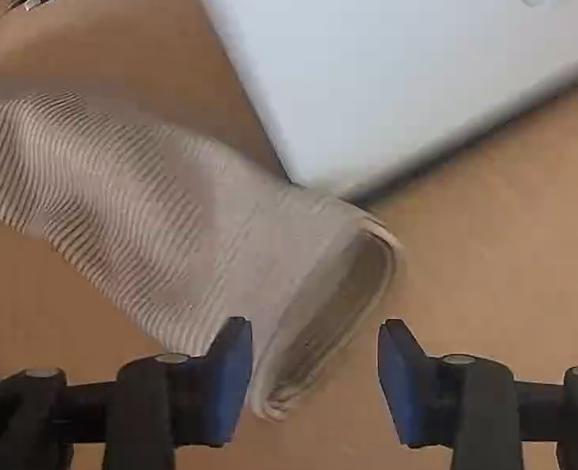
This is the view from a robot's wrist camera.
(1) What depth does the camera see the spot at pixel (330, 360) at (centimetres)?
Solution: 20.9 cm
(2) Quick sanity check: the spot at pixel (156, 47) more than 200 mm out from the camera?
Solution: Yep
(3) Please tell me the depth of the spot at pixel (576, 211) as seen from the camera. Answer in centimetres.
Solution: 20.9 cm
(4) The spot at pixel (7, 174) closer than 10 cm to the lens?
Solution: Nope
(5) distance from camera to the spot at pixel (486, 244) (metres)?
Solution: 0.215 m
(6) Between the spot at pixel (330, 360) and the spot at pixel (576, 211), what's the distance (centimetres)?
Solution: 10.5 cm
